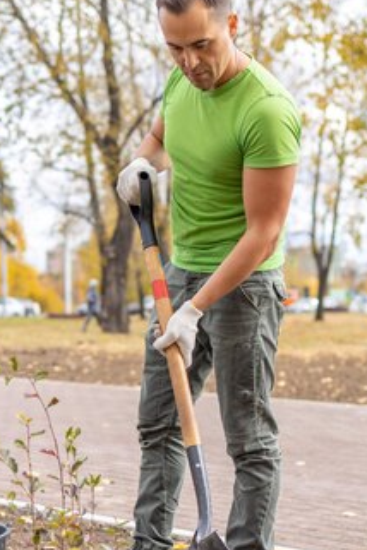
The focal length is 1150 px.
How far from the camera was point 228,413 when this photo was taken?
12.8ft

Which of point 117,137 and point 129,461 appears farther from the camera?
point 117,137

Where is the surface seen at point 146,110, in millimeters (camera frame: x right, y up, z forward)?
(-773, 3445, 24092)

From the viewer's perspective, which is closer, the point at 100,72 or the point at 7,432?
the point at 7,432

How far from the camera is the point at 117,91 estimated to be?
24562 millimetres

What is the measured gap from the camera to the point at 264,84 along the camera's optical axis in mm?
3658

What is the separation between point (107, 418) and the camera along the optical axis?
10.0 metres

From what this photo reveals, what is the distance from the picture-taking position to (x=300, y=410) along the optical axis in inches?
419

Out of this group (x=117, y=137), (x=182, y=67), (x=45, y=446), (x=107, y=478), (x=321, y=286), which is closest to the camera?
(x=182, y=67)

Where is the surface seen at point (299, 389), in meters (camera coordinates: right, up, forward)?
(1.23, -1.22, 12.18)

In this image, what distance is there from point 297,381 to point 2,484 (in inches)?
260

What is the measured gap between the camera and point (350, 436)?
9.04m

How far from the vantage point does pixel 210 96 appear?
12.3 feet

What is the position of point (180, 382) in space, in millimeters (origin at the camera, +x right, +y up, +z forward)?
(-8, -339, 3592)

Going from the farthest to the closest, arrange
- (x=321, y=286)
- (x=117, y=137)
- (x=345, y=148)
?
(x=321, y=286) → (x=345, y=148) → (x=117, y=137)

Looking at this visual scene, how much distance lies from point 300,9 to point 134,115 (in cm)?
798

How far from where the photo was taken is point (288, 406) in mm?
10914

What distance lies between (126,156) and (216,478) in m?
18.7

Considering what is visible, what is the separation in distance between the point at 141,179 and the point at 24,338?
19607 mm

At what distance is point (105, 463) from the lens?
25.0ft

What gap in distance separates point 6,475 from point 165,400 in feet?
11.0

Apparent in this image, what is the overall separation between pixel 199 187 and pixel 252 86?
1.34ft

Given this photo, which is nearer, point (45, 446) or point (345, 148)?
point (45, 446)
